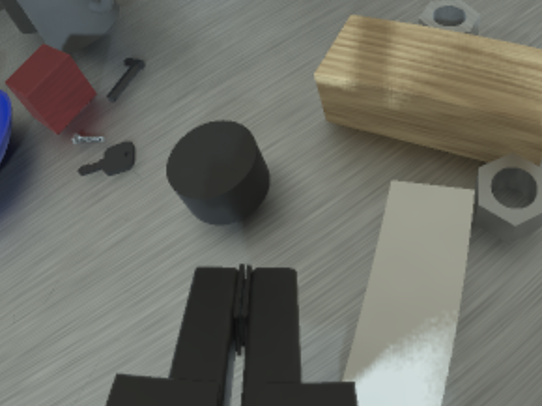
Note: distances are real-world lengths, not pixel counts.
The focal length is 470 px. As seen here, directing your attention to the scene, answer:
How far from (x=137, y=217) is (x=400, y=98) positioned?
0.149 m

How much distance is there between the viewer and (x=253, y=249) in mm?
220

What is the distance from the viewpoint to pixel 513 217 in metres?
0.175

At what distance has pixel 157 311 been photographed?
21.6 cm

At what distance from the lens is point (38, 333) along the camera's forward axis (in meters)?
0.225

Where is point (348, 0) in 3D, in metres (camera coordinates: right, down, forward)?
(0.053, -0.138, 0.299)

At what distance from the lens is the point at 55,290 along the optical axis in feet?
0.776

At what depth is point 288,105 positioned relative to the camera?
0.261 m

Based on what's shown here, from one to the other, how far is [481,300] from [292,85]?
0.160 meters

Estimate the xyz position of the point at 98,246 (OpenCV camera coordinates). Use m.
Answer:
(-0.094, 0.025, 0.245)

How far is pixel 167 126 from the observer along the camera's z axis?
27.8 cm

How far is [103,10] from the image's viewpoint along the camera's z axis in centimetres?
32.9
